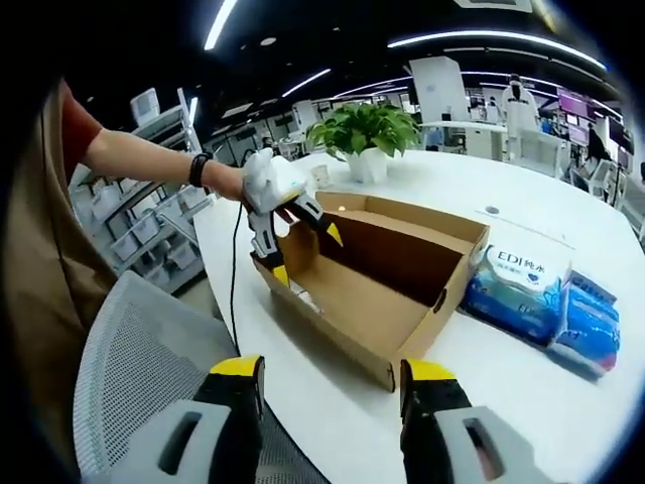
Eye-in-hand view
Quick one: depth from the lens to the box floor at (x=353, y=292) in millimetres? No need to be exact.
330 millimeters
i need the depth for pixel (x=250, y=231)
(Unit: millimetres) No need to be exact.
658 millimeters
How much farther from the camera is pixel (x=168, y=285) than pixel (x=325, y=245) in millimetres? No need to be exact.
1405 millimeters
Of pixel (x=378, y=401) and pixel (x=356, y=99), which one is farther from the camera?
Pixel (x=356, y=99)
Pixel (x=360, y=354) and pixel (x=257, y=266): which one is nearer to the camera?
Pixel (x=360, y=354)
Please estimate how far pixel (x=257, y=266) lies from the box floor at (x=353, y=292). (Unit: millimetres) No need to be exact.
164 millimeters
